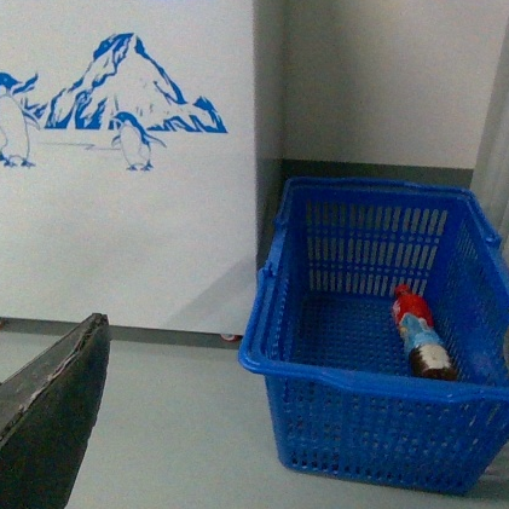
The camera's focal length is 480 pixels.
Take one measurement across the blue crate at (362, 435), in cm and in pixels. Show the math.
Real span ≈ 46.3 cm
Edge pixels: (364, 481), (412, 184)
Apparent span = √((412 - 364)² + (481 - 184)²) = 301 px
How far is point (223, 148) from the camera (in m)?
0.62
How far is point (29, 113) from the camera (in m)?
0.61
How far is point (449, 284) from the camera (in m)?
0.81
